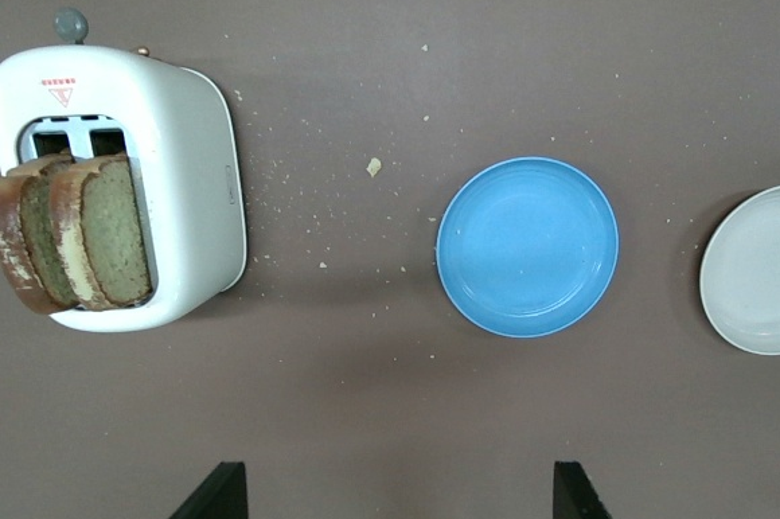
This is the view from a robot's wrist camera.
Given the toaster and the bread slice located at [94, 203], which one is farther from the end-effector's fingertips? The toaster
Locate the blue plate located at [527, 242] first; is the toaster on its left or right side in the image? Left
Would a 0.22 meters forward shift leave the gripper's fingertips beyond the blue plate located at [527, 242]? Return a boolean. False
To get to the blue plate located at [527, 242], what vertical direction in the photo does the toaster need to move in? Down
